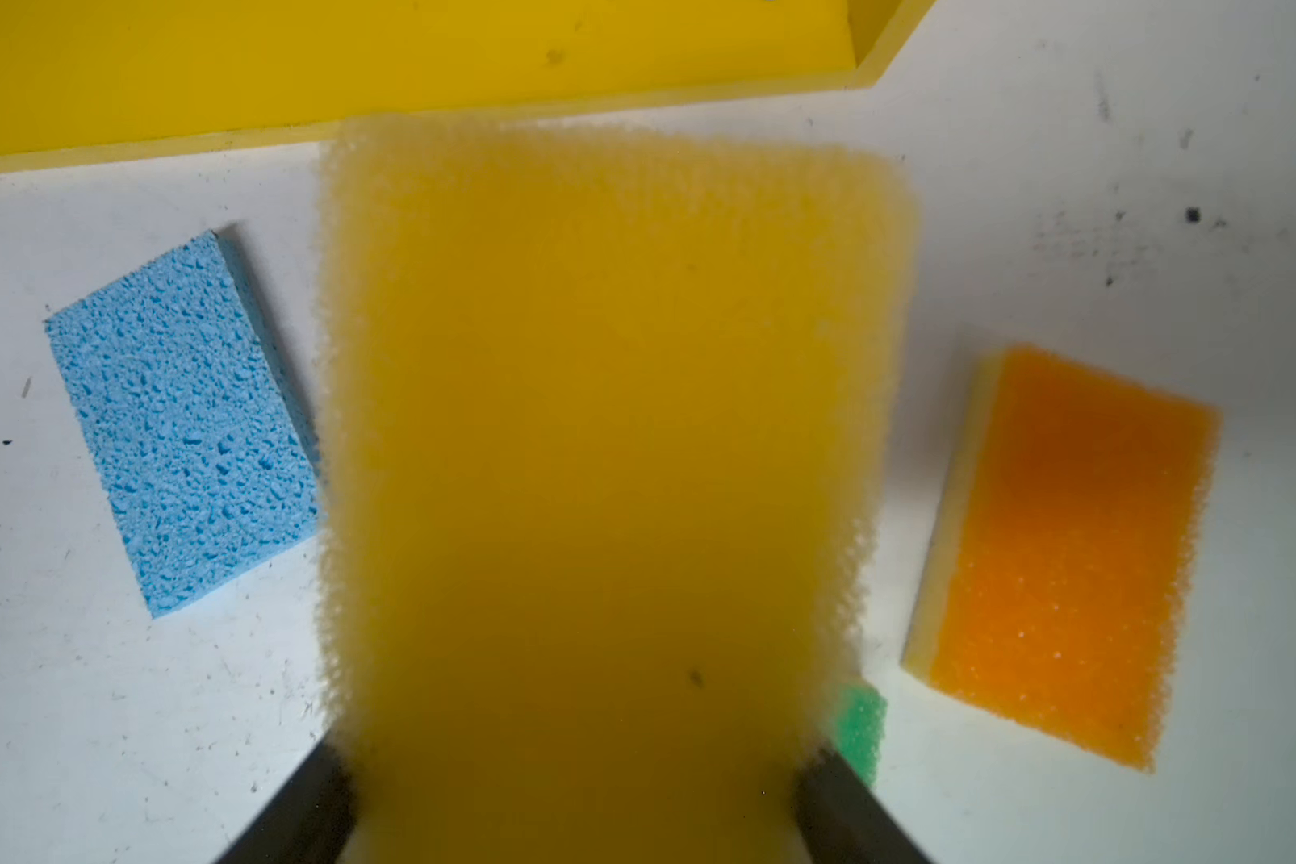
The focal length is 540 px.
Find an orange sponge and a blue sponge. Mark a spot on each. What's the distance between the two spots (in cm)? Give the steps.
Orange sponge: at (1058, 562), depth ≈ 17.9 cm
Blue sponge: at (197, 438), depth ≈ 20.6 cm
Difference in the image plane ≈ 30.5 cm
Depth difference = 20.6 − 17.9 = 2.7 cm
Straight-line distance = √(difference in the image plane² + depth difference²) = √(30.5² + 2.7²) = 30.6 cm
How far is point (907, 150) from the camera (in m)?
0.220
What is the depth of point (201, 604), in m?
0.212
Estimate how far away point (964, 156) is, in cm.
21.8
